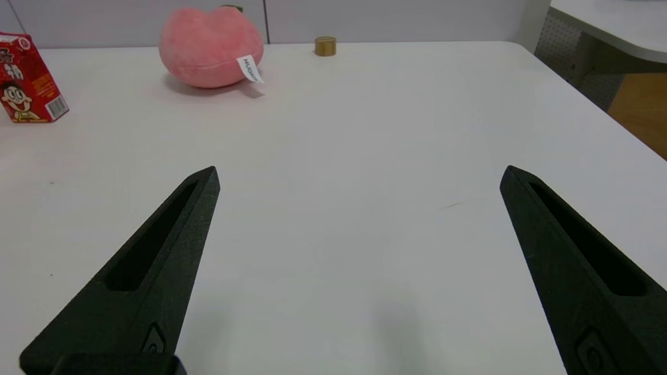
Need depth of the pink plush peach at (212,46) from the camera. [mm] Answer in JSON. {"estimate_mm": 409}
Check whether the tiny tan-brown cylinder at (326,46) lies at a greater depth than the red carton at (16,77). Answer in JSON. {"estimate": true}
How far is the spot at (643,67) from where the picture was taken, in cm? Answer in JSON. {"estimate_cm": 77.1}
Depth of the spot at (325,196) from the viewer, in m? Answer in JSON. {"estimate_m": 0.293}
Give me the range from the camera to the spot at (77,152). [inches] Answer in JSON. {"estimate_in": 13.9}
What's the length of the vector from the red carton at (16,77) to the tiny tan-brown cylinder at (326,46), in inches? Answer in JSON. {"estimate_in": 14.5}
